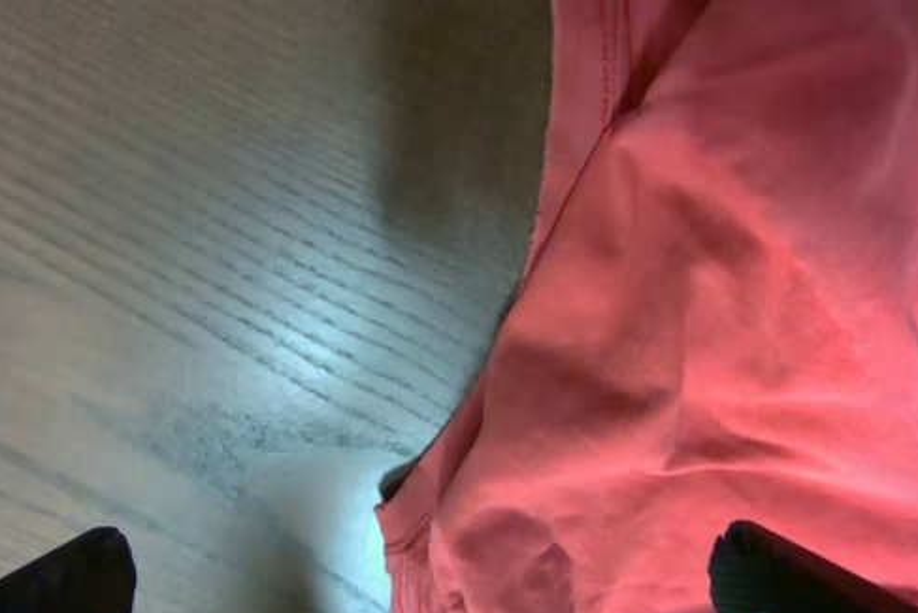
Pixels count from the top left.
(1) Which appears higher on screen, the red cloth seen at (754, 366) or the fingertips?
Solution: the red cloth seen at (754, 366)
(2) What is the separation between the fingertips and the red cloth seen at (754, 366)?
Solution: 12.5 cm
